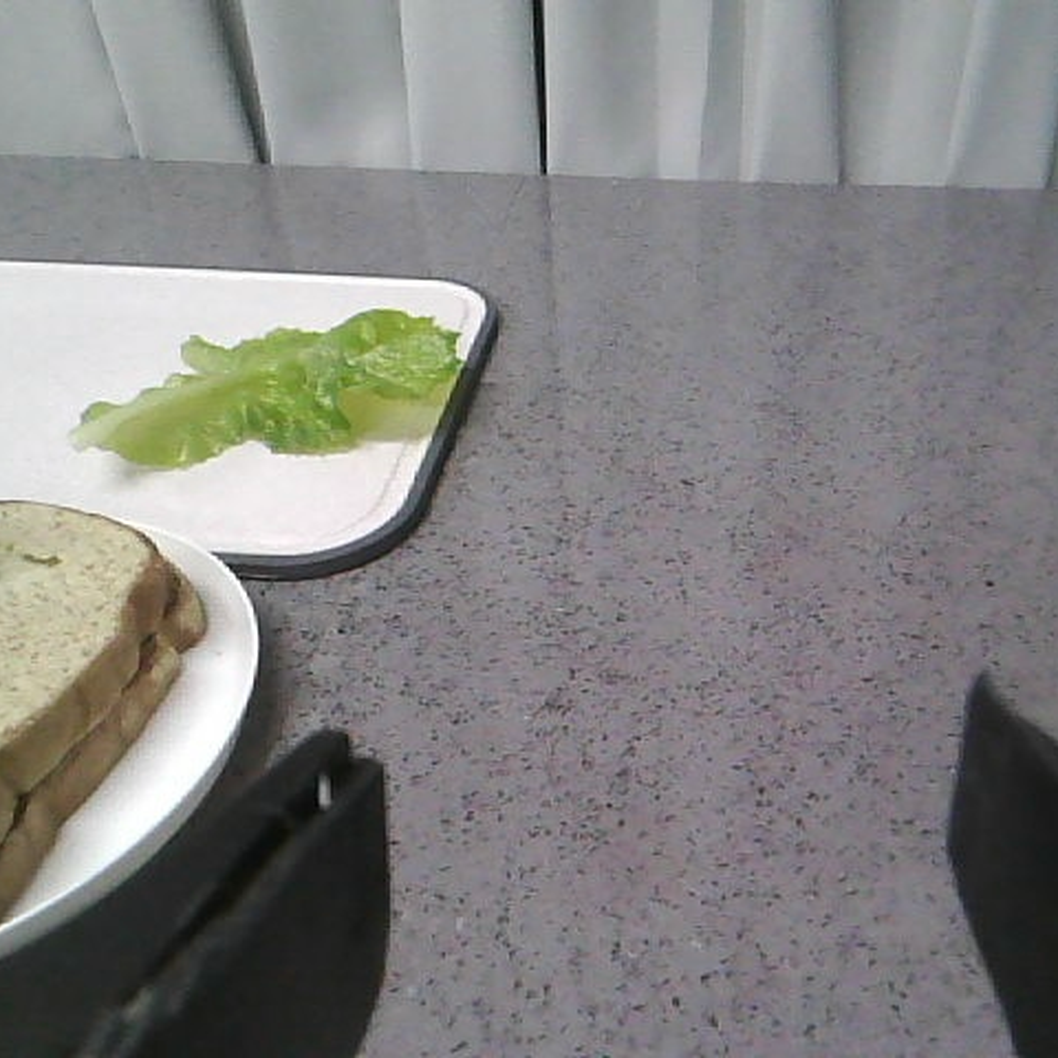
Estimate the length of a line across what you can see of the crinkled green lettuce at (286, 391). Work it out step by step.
Actual span ≈ 15.2 cm
Edge pixels: (80, 424), (459, 364)
Span in pixels = √((459 − 80)² + (424 − 364)²) = 384 px
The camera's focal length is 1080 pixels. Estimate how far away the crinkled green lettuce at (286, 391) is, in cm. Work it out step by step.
Depth = focal length × actual span ÷ span in pixels = 1080 × 15.2 ÷ 384 = 42.8 cm
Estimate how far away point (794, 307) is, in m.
0.593
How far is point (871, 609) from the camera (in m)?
0.393
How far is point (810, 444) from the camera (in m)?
0.482
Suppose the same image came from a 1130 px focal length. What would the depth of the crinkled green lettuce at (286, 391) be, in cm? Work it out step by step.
Depth = focal length × actual span ÷ span in pixels = 1130 × 15.2 ÷ 384 = 44.7 cm
